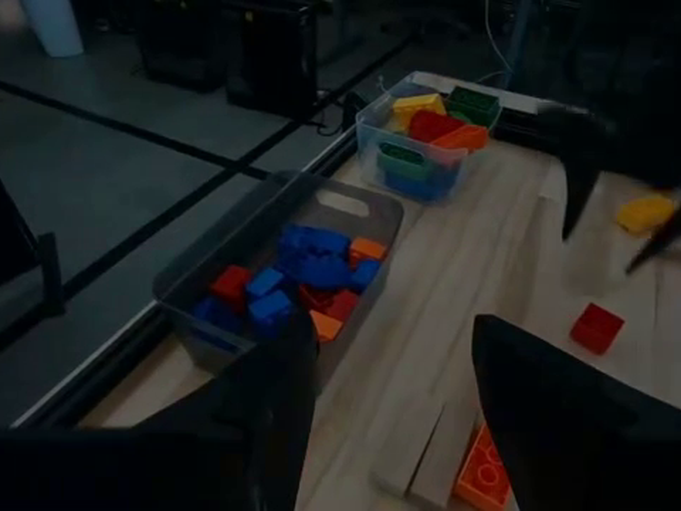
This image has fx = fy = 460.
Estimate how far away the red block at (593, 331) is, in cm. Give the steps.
Real size ≈ 3.8 cm
Edges: (584, 346), (608, 311)
Apparent size = √((608 - 584)² + (346 - 311)²) = 42 px
Depth = focal length · real size / apparent size = 460 · 3.8 / 42 = 41.6 cm
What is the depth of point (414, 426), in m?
0.34
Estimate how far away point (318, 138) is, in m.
2.35
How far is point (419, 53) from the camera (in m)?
3.32
